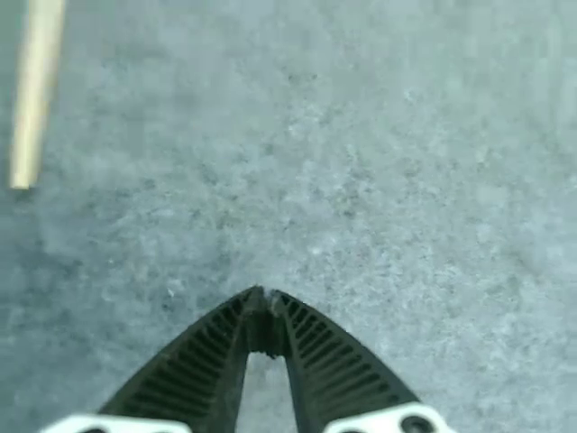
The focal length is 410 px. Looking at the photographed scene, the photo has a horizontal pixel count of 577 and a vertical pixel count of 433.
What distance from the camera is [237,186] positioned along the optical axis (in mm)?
140

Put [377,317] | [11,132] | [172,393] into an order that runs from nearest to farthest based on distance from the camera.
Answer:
[172,393], [11,132], [377,317]

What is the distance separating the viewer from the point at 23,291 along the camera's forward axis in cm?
12.1

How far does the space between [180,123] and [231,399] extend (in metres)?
0.088

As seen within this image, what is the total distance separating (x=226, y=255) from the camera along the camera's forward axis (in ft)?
0.450

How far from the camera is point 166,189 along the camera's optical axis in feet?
0.438

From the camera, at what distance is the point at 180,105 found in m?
0.137

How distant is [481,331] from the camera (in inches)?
6.25

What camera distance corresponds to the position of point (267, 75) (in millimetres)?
146

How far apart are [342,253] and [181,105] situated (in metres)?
0.076

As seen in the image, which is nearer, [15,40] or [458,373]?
[15,40]

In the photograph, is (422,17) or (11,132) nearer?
(11,132)

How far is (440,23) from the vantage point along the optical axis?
0.167m

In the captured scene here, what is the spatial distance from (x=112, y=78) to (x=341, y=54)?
0.266ft

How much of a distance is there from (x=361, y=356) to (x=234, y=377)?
3.1cm

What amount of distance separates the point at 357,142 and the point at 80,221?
9.8cm

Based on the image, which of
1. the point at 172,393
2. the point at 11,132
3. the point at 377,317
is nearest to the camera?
the point at 172,393

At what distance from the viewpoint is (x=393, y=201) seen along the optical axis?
6.08 inches

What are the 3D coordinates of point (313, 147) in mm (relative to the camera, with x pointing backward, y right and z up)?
(-148, 5, 25)

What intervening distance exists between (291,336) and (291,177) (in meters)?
0.061

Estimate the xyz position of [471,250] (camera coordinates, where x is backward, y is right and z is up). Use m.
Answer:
(-0.161, 0.069, -0.013)

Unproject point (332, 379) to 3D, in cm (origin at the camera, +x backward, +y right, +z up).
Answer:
(-8.9, 0.7, -3.5)

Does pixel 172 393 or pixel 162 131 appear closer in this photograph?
pixel 172 393
